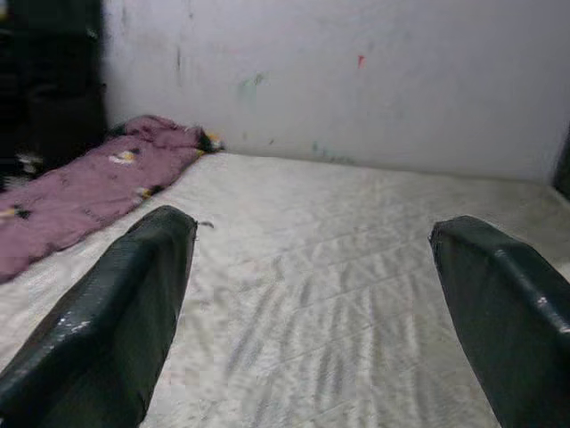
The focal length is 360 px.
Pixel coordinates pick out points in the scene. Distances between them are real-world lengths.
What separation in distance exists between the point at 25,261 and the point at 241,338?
20.26 inches

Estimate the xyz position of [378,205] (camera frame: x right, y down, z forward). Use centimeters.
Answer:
(27.1, -1.7, 104.6)

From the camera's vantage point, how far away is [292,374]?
1.757 feet

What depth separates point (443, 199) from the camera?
1097 mm

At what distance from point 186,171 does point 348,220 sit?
2.044 ft

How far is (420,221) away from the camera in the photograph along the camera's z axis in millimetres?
968

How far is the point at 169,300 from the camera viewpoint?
0.269 ft

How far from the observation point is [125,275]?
0.065 meters

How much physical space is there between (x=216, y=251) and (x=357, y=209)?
422 mm

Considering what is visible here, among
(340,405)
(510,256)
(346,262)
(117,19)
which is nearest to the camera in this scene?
(510,256)

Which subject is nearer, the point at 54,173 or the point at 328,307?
the point at 328,307

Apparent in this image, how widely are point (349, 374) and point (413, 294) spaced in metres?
0.242

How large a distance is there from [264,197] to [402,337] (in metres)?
0.601

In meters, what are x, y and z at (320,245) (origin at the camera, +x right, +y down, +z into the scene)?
(0.081, 0.081, 0.851)

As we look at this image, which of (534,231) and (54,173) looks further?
(54,173)

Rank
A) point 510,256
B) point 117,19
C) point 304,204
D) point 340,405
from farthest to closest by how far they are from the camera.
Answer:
point 117,19, point 304,204, point 340,405, point 510,256

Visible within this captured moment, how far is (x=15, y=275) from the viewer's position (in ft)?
2.390

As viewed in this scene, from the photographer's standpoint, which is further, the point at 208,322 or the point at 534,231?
the point at 534,231

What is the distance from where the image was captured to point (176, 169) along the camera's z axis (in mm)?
1214

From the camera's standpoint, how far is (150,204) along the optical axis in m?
1.033

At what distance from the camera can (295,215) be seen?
986mm

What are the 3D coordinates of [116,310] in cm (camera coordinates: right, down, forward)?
(-2.8, 1.6, 5.9)

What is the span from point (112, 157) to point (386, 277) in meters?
1.015
